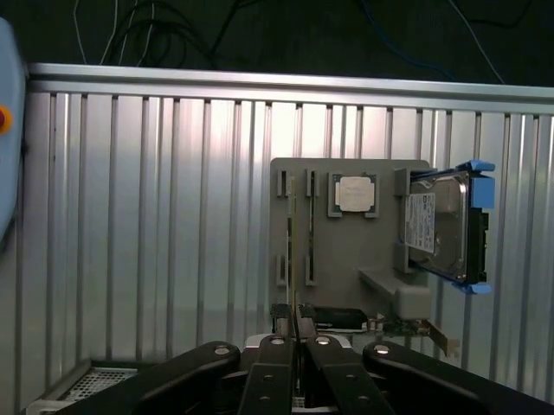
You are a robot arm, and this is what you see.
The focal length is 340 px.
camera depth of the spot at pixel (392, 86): 44.6 centimeters
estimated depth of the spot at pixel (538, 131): 45.7 centimeters
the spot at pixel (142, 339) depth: 44.7 centimeters
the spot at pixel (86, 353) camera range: 44.7 centimeters
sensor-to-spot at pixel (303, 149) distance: 44.7 centimeters
